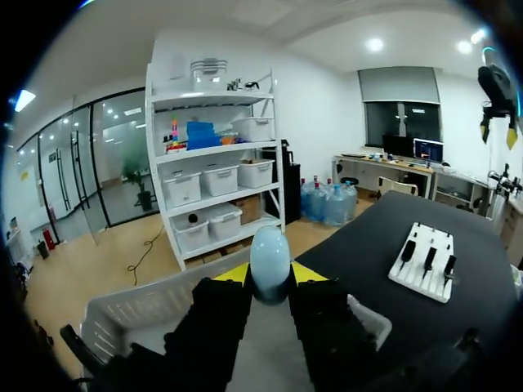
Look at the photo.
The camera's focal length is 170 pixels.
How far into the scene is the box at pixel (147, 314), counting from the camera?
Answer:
around 17.4cm
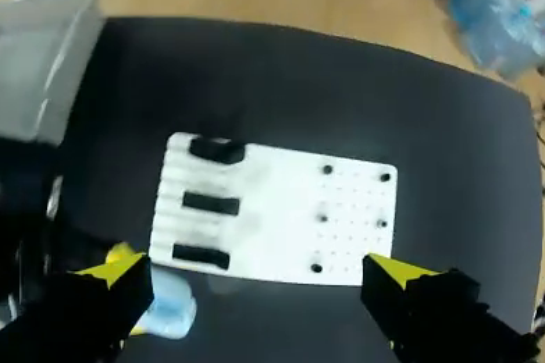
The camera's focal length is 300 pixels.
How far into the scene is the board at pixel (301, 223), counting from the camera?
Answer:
around 34.1cm
